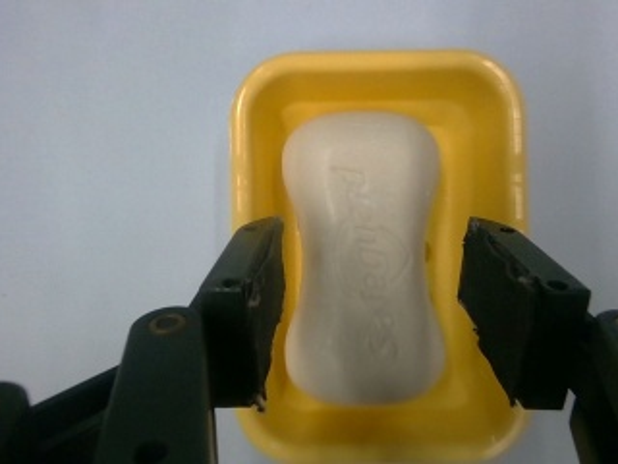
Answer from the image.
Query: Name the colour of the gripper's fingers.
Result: Black
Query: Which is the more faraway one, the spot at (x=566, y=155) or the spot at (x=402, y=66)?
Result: The spot at (x=566, y=155).
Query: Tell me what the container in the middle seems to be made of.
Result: Shiny plastic
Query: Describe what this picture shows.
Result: A pale bar of soap with raised lettering sits in a yellow rectangular dish on a plain light surface, with a gripper's two fingers on either side of it.
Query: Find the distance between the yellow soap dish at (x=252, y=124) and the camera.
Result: 13.8 centimetres.
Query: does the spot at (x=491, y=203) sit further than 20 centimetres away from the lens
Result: No.
